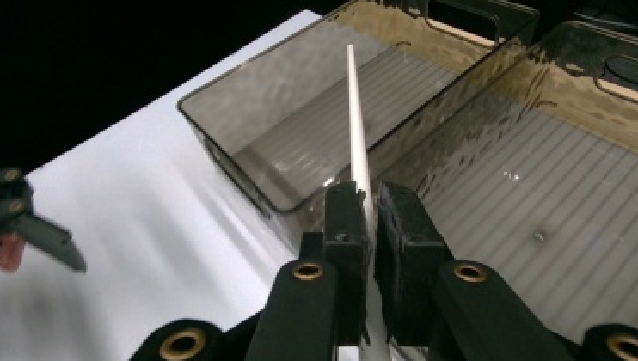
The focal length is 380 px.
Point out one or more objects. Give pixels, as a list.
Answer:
- chopstick [356, 122]

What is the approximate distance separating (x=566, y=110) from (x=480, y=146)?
86mm

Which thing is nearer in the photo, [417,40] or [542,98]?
[542,98]

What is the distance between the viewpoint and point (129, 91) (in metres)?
0.62

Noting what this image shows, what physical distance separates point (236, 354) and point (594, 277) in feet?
0.83

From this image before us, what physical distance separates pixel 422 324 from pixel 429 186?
0.22 m

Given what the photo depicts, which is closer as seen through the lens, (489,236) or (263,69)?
(489,236)

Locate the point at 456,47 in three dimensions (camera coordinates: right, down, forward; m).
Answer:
(0.140, -0.135, 0.375)

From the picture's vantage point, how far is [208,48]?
0.68 metres

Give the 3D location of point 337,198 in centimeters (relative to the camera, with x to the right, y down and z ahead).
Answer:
(0.5, 0.4, 9.2)

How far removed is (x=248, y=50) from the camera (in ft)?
1.57

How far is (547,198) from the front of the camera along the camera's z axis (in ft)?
0.88

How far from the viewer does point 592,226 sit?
24.9 cm

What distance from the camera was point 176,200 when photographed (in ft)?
1.13

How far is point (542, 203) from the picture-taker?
26.7 centimetres

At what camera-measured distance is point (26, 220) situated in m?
0.21

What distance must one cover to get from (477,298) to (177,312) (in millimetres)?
262

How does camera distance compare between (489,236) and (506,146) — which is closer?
(489,236)
